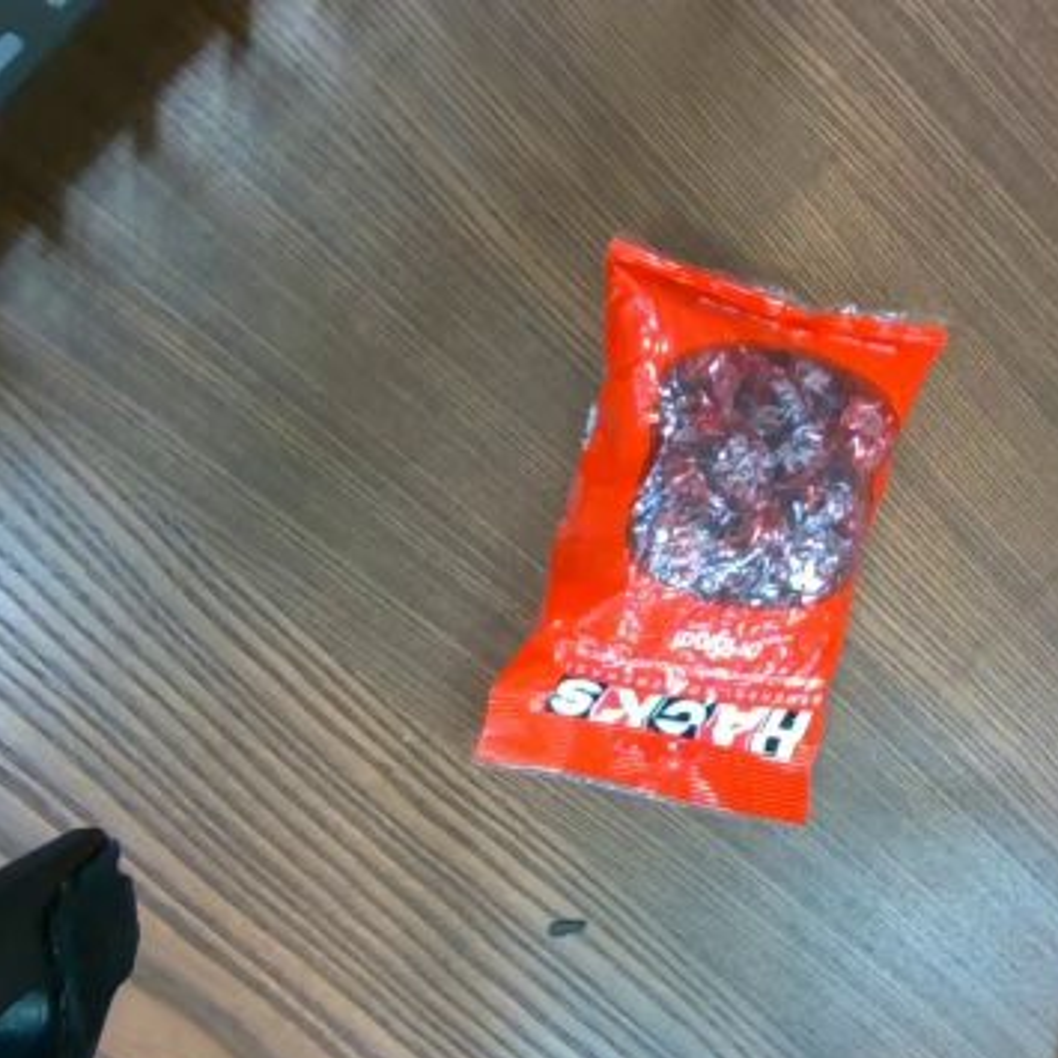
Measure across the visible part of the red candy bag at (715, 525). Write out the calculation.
Actual size ≈ 15.9 cm
Edges: (645, 790), (776, 297)
Size in pixels = sqrt((776 - 645)^2 + (790 - 297)^2) = 510 px
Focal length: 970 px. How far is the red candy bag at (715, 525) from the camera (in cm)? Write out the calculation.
Distance from the camera = focal length * actual size / size in pixels = 970 * 15.9 / 510 = 30.2 cm
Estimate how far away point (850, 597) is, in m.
0.309
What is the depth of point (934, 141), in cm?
30.7
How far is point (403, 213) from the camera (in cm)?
28.2
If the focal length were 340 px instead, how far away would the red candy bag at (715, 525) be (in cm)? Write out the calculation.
Distance from the camera = focal length * actual size / size in pixels = 340 * 15.9 / 510 = 10.6 cm
